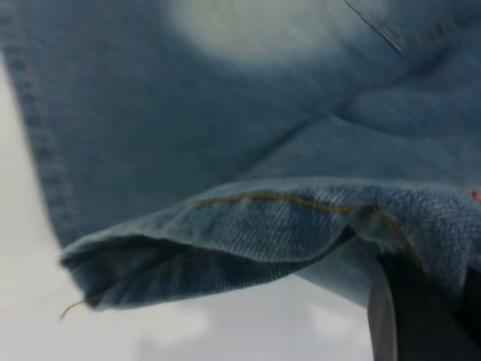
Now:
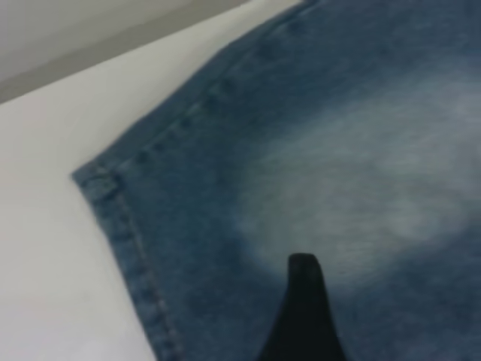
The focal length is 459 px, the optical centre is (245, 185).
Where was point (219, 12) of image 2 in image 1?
out of view
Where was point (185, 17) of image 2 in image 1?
out of view
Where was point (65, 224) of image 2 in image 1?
out of view
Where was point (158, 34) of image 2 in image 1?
out of view
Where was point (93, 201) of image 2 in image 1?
out of view
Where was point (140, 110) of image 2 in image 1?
out of view
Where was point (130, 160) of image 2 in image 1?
out of view
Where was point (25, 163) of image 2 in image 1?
out of view
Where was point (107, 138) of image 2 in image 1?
out of view
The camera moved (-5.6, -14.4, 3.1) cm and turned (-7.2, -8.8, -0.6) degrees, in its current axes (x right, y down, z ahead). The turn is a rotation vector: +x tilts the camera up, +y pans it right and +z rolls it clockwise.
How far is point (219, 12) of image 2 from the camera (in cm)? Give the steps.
Match in image 1: out of view, so can't triangulate
Depth ≈ 32.1 cm
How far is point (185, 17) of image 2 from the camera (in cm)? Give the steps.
Match in image 1: out of view, so can't triangulate
Depth ≈ 32.6 cm
